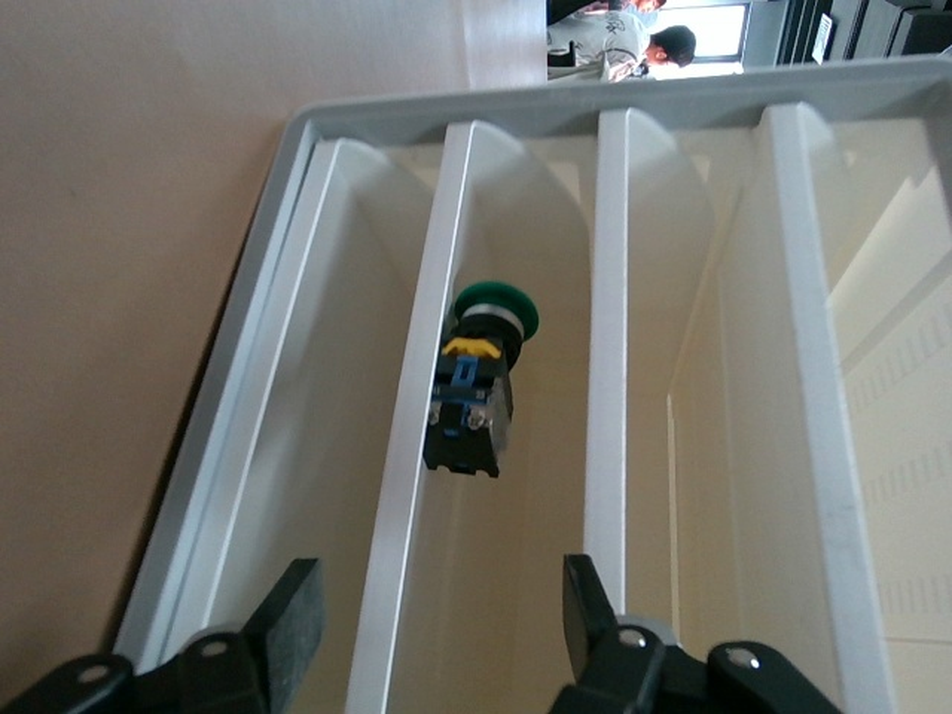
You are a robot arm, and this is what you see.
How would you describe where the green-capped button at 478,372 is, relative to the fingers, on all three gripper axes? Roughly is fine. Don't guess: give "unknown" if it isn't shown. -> 1 centimeter right, 5 centimeters up and 6 centimeters forward.
